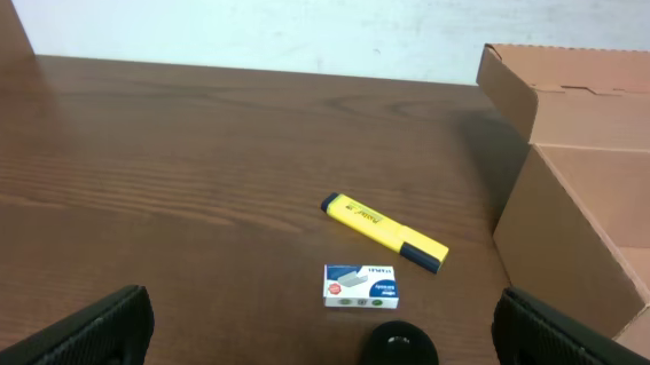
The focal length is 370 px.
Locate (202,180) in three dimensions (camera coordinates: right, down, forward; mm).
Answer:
(-126, -2, 381)

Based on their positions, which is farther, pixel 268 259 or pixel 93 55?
pixel 93 55

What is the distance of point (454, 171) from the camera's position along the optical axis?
411 millimetres

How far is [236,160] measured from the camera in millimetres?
411

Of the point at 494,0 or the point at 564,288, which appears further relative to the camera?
the point at 494,0

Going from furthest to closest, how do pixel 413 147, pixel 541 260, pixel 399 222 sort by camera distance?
1. pixel 413 147
2. pixel 399 222
3. pixel 541 260

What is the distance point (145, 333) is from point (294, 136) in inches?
14.69

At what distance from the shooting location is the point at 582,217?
0.215 metres

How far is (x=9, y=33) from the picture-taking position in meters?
0.582

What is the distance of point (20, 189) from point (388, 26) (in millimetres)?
501

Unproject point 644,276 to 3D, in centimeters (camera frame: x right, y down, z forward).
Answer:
(26.0, 7.6, 30.4)

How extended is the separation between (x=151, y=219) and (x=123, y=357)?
10.85 inches

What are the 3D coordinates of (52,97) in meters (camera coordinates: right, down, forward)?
(-0.382, -0.119, 0.510)

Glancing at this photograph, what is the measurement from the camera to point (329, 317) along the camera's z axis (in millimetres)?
266

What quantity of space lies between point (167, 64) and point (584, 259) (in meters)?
0.626

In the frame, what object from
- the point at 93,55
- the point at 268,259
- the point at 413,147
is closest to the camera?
the point at 268,259

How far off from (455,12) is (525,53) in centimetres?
20.4

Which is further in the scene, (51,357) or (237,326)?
(237,326)

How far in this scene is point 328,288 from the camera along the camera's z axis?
0.267m

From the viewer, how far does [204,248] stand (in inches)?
12.23

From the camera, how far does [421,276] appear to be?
299 millimetres

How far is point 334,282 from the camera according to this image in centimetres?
27.1

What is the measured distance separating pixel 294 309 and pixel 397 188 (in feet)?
0.563
